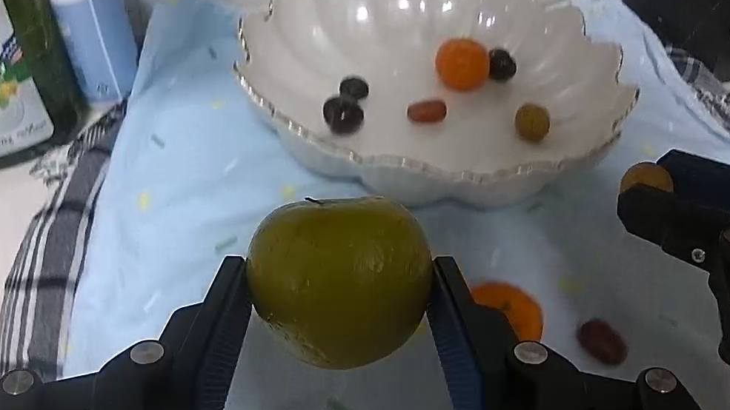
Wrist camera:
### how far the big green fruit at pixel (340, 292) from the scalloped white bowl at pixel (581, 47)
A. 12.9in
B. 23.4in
A. 12.9in

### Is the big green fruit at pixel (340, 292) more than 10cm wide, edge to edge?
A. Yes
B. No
B. No

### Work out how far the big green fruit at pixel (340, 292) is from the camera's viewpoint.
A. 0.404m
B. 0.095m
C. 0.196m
B. 0.095m

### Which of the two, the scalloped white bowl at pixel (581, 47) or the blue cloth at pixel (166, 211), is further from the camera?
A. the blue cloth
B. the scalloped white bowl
B. the scalloped white bowl

